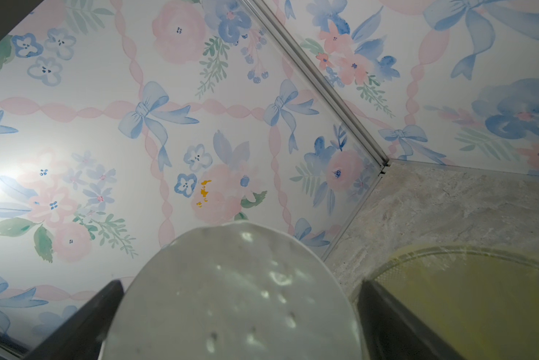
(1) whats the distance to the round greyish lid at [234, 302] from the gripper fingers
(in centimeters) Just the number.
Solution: 2.0
